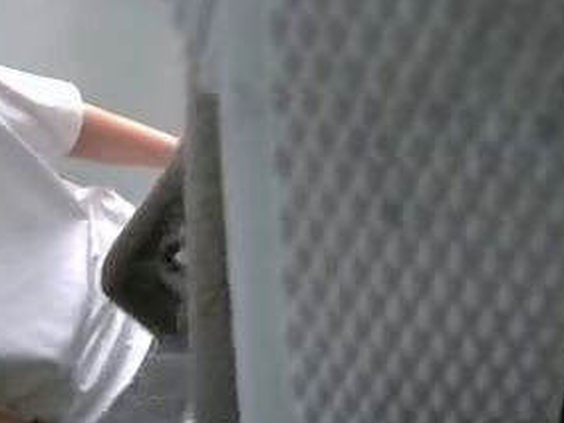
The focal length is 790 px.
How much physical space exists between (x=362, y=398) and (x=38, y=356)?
38.99 inches

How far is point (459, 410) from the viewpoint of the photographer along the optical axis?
0.059 metres

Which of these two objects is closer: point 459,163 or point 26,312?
point 459,163

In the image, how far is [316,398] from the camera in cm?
5.9

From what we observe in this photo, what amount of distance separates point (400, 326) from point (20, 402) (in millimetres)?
1035

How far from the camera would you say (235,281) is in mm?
61

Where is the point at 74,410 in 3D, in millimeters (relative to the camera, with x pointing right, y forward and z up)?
(-268, 1016, -257)

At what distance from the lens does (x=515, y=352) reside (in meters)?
0.058

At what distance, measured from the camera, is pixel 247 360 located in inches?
2.37

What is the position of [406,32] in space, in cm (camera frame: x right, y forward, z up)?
(0.9, 5.9, 1.3)

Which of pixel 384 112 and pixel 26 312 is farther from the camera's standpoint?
pixel 26 312

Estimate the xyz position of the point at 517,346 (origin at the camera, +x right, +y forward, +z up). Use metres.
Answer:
(0.018, 0.058, -0.010)

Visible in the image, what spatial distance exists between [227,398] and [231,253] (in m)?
0.012

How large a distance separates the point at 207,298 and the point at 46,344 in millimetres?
989

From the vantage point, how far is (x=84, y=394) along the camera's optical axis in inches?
40.19

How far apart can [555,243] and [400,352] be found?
0.014 m

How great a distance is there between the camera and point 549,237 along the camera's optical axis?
0.191 ft

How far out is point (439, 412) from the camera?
2.33 inches

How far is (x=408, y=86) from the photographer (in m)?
0.059
